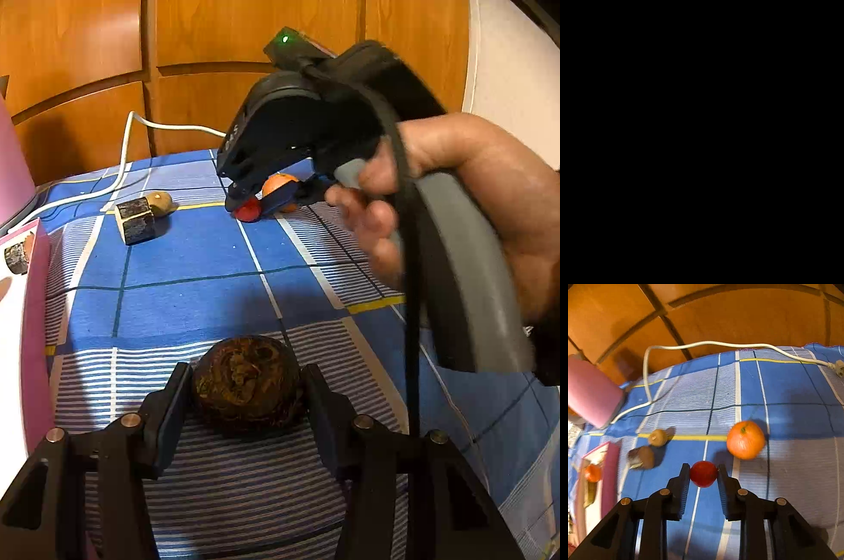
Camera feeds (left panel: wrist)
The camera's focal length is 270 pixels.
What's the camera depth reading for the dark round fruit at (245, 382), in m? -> 0.095 meters
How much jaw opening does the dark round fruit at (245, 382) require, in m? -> 0.045 meters
